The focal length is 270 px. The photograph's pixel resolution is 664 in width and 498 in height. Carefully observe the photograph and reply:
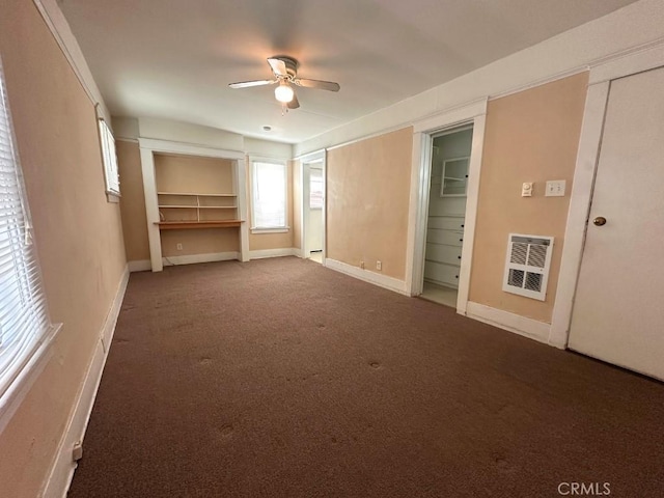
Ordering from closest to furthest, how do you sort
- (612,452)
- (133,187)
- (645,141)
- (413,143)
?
(612,452), (645,141), (413,143), (133,187)

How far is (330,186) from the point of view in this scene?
4.71 metres

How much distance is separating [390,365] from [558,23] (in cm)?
270

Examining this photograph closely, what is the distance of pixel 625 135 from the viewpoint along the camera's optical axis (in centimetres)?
182

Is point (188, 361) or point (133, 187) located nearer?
point (188, 361)

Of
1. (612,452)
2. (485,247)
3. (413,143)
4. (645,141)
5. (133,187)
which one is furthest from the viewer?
(133,187)

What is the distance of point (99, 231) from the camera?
2.39 meters

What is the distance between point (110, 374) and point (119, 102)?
11.2ft

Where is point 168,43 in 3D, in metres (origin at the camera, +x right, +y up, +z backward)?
(-1.31, 1.65, -2.16)

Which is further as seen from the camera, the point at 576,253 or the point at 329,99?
the point at 329,99

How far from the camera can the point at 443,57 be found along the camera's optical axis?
2.34 metres

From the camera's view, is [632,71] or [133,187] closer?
[632,71]

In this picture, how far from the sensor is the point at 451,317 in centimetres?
277

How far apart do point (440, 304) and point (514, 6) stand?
2.64 meters

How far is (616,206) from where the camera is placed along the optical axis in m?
1.89

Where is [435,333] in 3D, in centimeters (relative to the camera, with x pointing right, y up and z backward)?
(93, -76, -244)

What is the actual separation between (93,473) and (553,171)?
10.9 feet

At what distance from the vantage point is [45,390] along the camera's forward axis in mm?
1026

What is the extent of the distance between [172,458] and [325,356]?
107 cm

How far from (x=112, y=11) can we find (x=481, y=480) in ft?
11.2

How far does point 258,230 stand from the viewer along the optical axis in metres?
5.57

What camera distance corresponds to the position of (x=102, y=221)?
2.57 metres

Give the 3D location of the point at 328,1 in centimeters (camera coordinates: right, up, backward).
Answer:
(-2, 158, -172)
